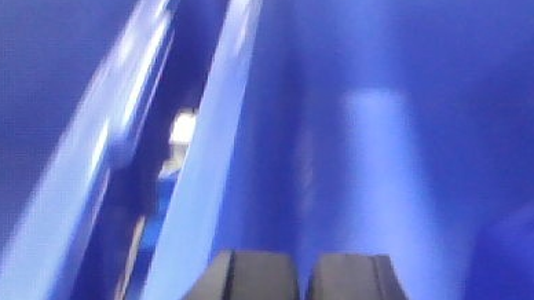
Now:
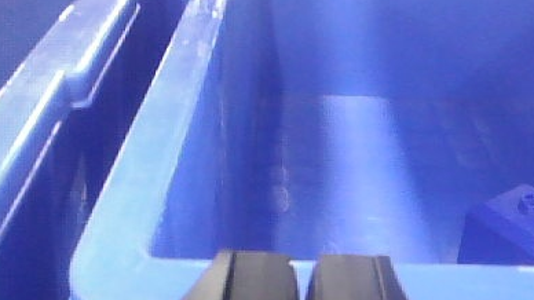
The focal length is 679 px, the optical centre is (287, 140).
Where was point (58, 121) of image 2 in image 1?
[107, 173]
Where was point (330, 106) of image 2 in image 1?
[352, 108]
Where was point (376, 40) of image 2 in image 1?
[395, 43]
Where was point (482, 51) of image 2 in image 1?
[498, 52]
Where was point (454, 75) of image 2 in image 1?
[471, 75]
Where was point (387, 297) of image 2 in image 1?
on the gripper
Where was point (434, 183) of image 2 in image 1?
[449, 187]
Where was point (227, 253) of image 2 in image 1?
on the gripper
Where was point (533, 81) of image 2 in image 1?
out of view
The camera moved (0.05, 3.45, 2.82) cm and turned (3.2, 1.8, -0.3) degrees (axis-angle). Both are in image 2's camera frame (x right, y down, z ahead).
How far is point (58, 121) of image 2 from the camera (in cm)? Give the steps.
In image 1: (107, 173)
Lens distortion: small
Without the rotation = (107, 173) rotated by (-3.2, -1.8, 0.3) degrees = (83, 211)
Parallax in y = 211 − 121 = 90 px
Pixels from centre = 211 − 140 = 71 px
Depth = (focal length × move down − pixels from centre × move ahead) / parallax = (679 × 3.45 − 71 × 2.82) / 90 = (2342.55 − 200.22) / 90 = 2142.33 / 90 = 23.8 cm
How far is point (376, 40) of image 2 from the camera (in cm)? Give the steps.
In image 1: (395, 43)
Lens distortion: small
Without the rotation = (395, 43) rotated by (-3.2, -1.8, 0.3) degrees = (373, 82)
Parallax in y = 82 − 40 = 42 px
Pixels from centre = 82 − 140 = -58 px
Depth = (focal length × move down − pixels from centre × move ahead) / parallax = (679 × 3.45 − (-58) × 2.82) / 42 = (2342.55 − (-163.56)) / 42 = 2506.11 / 42 = 59.7 cm
